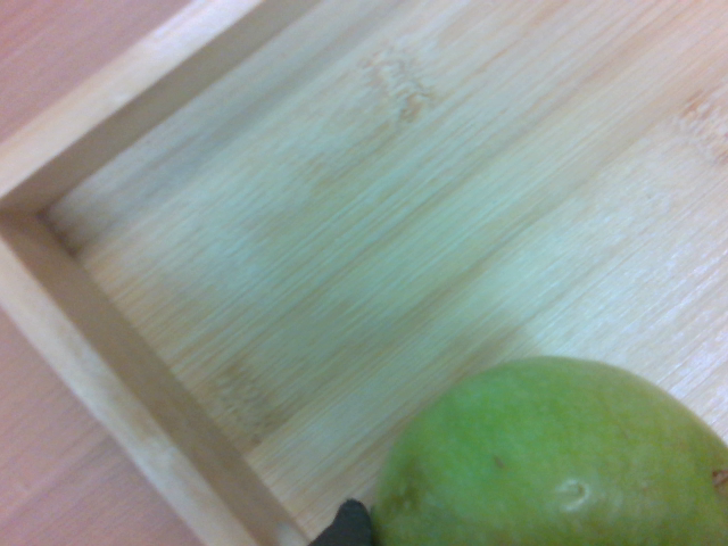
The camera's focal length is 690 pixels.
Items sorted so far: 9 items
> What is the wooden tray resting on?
A pinkish-brown wooden surface
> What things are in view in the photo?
A green fruit, a wooden tray, a wooden surface and a dark gripper tip
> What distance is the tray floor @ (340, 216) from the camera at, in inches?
6.4 inches
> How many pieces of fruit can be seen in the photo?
One
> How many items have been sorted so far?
9 items
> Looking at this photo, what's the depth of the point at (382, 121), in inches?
6.4 inches
